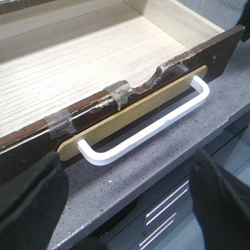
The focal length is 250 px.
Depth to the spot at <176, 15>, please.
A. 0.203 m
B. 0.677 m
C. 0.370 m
C
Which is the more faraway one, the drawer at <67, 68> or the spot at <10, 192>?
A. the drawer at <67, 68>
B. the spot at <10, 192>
A
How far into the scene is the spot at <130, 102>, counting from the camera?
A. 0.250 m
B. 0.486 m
A
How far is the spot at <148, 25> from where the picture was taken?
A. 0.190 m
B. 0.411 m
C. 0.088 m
B
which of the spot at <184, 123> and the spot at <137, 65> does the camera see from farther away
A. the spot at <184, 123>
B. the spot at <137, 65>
A
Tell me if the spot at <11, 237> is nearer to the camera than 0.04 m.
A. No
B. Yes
A
